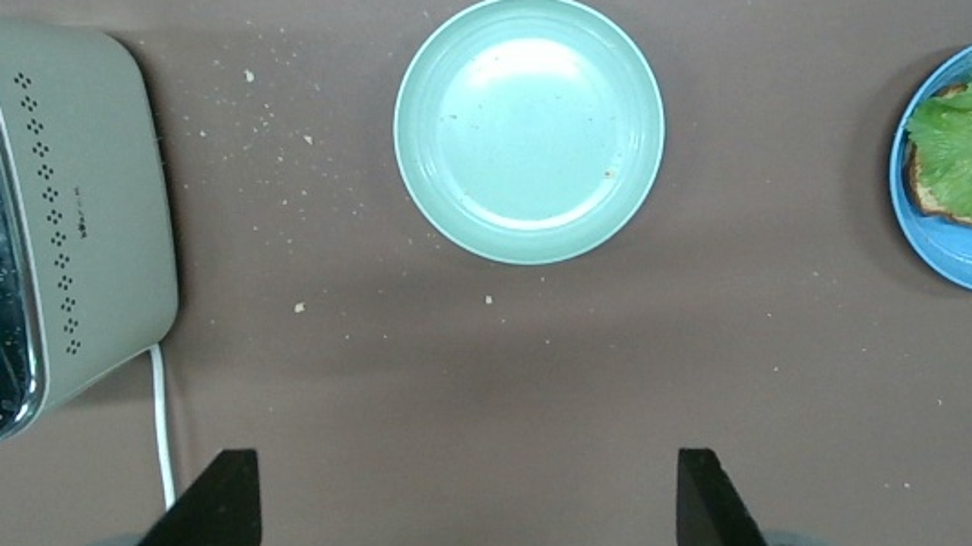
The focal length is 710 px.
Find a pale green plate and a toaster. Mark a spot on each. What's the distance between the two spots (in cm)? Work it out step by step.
Pale green plate: pixel (528, 105), depth: about 52.9 cm
Toaster: pixel (48, 252), depth: about 39.5 cm
Offset in the image plane: about 29.1 cm
Depth offset = 52.9 - 39.5 = 13.4 cm
Distance = sqrt(offset in the image plane^2 + depth offset^2) = sqrt(29.1^2 + 13.4^2) = 32.0 cm
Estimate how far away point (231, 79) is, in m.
0.54
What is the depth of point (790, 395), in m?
0.56
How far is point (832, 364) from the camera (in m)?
0.56
